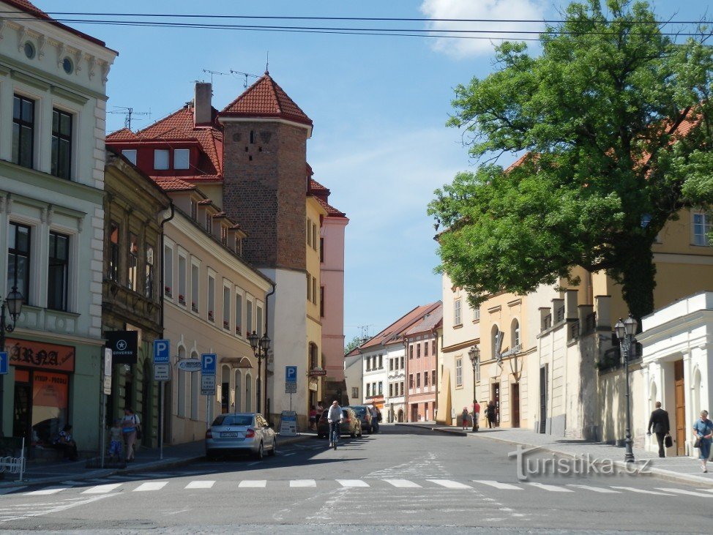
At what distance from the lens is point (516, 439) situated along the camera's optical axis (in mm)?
46812

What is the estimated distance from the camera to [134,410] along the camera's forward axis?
36375 millimetres

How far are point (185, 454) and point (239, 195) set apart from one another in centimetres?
3306

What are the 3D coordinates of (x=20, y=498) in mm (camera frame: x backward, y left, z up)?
(-19391, 5708, -3926)

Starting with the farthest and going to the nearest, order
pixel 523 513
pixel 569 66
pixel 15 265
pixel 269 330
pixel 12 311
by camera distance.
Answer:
pixel 269 330
pixel 569 66
pixel 15 265
pixel 12 311
pixel 523 513

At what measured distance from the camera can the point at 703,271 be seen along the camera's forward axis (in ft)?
170

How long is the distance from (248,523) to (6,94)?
19.3 meters

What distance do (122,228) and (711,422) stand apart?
60.4 feet

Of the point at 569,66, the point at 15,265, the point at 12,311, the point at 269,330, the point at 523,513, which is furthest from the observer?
the point at 269,330

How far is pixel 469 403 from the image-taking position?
244 ft

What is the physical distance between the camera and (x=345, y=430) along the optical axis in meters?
51.9

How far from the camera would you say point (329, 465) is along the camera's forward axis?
1139 inches

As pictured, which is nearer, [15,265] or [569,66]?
[15,265]

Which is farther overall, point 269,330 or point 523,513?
point 269,330

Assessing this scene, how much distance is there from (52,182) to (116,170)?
10.9ft

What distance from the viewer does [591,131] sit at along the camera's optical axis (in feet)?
131

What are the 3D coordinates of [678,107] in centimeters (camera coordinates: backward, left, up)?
(-3831, -1079, 538)

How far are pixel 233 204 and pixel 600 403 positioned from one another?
2948 centimetres

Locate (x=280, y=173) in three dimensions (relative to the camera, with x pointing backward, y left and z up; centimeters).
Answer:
(-6606, 442, 546)

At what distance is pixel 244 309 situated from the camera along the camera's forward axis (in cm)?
5662

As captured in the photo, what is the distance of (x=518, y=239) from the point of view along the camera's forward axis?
1492 inches

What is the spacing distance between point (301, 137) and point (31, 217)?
3823cm

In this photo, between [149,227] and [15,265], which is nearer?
[15,265]
